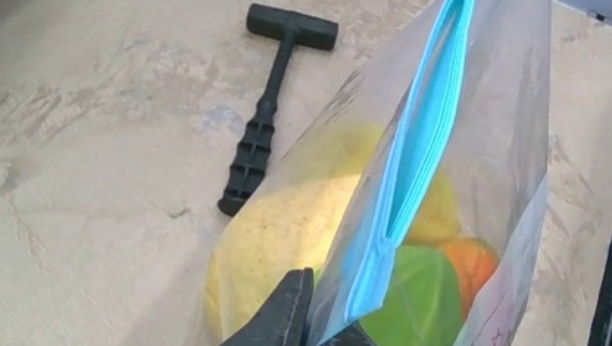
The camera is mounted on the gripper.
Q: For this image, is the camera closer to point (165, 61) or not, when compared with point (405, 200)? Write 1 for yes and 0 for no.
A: 0
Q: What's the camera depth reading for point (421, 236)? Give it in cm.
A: 20.2
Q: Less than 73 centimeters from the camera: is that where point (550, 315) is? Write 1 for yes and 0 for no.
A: 1
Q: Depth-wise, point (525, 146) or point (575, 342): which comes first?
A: point (525, 146)
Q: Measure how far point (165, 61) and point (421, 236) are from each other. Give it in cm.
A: 33.2
